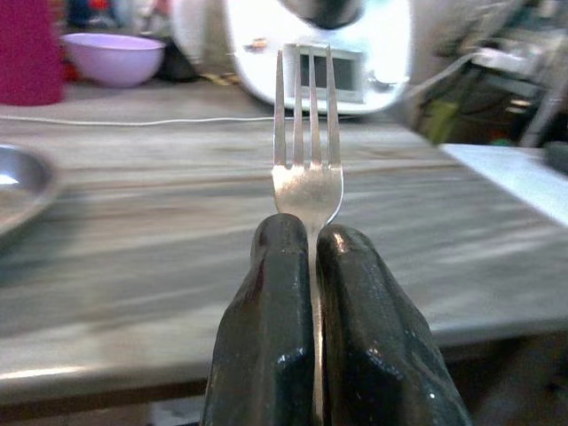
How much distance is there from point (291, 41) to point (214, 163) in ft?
0.893

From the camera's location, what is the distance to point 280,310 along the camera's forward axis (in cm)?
6.2

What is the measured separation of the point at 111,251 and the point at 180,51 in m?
0.508

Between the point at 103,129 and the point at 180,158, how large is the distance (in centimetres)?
11.0

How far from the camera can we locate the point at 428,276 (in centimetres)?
24.6

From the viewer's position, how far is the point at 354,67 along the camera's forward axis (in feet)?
1.754

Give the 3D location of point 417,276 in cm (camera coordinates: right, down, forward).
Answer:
(9.0, 4.5, 24.5)

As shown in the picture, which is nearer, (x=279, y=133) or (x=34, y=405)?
(x=279, y=133)

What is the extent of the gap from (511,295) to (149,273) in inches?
9.36

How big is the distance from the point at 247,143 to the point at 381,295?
1.171ft

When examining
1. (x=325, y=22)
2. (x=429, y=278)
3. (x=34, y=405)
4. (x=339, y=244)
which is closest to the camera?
(x=339, y=244)

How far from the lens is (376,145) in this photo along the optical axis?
1.487 feet

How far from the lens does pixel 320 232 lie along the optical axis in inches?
3.80

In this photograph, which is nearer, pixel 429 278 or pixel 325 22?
pixel 429 278

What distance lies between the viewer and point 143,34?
0.609 meters

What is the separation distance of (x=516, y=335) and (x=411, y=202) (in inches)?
5.55

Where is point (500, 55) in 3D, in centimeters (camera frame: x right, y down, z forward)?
(36.1, -26.4, 60.2)

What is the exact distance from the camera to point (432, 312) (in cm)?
21.9

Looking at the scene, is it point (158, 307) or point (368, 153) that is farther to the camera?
point (368, 153)

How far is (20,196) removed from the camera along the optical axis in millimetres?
242

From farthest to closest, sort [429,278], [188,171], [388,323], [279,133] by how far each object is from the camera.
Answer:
1. [188,171]
2. [429,278]
3. [279,133]
4. [388,323]

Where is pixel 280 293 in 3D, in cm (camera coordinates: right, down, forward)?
(-0.1, 1.5, 6.6)

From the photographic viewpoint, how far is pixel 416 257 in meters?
0.263
